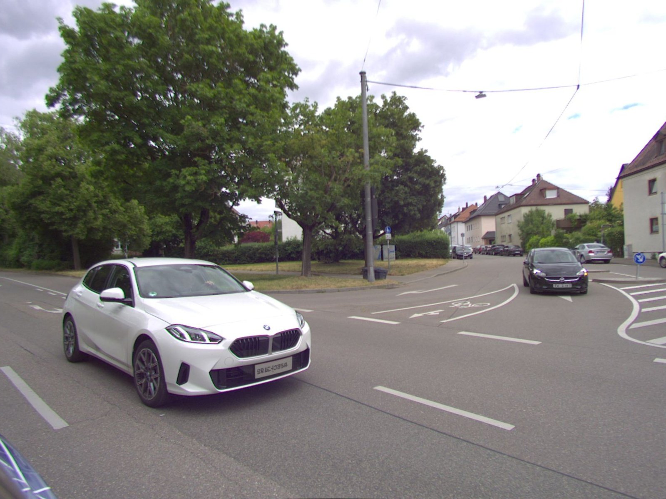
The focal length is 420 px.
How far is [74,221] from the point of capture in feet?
108

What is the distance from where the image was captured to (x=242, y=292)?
223 inches

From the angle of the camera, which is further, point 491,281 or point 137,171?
point 137,171

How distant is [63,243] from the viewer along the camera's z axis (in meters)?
38.6

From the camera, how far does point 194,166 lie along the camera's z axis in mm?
19774

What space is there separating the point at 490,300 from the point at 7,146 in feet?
145

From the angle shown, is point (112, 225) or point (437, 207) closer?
point (437, 207)

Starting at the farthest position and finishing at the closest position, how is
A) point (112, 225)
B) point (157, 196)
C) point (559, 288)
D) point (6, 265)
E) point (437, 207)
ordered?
point (6, 265), point (112, 225), point (437, 207), point (157, 196), point (559, 288)

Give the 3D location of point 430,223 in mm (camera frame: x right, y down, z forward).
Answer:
(6682, -1743, 28417)

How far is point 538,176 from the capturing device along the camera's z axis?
6013 centimetres

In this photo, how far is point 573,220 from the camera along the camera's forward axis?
5414 cm

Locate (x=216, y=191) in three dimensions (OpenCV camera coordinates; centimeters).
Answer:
(-525, -255, 1873)

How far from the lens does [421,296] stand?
14.3 meters

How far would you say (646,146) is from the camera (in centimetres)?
3338

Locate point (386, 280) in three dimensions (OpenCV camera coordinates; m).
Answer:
(2.59, 1.46, 19.94)

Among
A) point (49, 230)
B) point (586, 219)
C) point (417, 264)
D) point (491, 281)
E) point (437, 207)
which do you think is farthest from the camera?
point (586, 219)

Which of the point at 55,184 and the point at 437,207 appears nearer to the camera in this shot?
the point at 437,207

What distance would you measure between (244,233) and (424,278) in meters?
10.1

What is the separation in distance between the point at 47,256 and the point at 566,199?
6184 cm

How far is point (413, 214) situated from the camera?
987 inches

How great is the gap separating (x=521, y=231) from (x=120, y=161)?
1936 inches

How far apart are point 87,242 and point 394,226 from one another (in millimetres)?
28240

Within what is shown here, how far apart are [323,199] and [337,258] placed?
1607 centimetres
